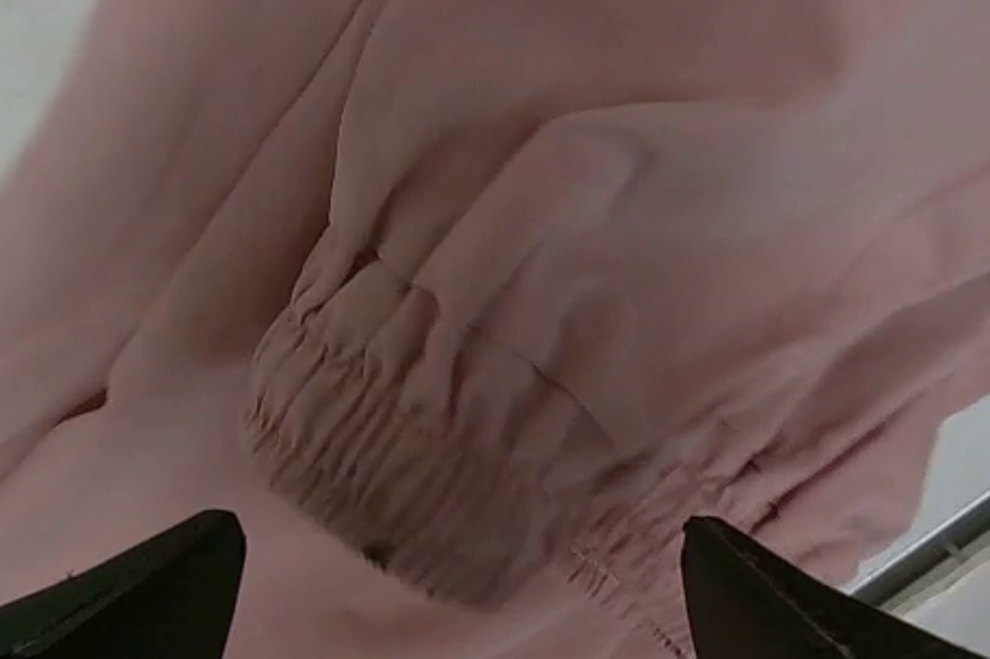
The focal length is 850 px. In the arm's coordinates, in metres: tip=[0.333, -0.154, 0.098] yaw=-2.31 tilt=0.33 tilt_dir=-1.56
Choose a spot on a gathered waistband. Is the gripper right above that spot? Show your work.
Gathered waistband: pixel (400, 452)
Spot straight below the gripper: (425, 433)
Error right in the image ≈ -0.005 m
Error up in the image ≈ -0.005 m
Image right, in the arm's axes = (cos(yaw), sin(yaw)) = (cos(-2.31), sin(-2.31)) = (-0.674, -0.739)
Image up, in the arm's axes = (-sin(yaw), cos(yaw)) = (0.739, -0.674)
Move = error right × image right + error up × image up = -0.005 × (-0.674, -0.739) + (-0.005) × (0.739, -0.674) = (0.000, 0.007) m
Goal = tip + move = (0.333, -0.154) + (0.000, 0.007) = (0.333, -0.147) m
Length of the move = √(0.000² + 0.007²) = 0.007 m
Lined up (within 0.02 m)? 0.007 < 0.02, so yes
